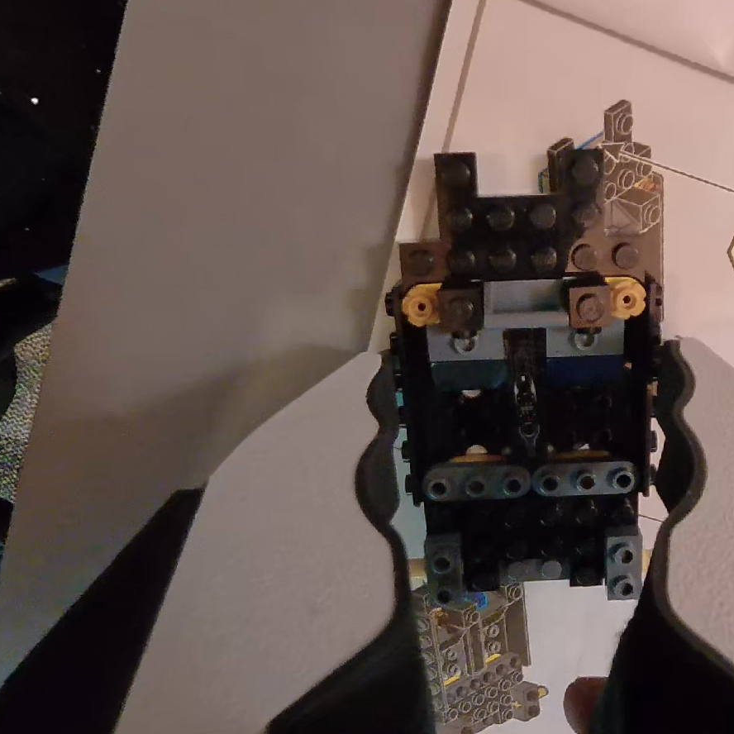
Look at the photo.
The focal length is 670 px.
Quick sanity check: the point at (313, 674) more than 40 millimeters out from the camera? yes
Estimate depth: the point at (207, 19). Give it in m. about 0.143 meters
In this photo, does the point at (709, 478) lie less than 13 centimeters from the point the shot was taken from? yes
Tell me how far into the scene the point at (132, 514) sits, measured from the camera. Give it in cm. about 18.0 centimeters
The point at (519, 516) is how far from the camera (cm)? about 14.2 centimeters
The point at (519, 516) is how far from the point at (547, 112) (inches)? about 3.3 inches
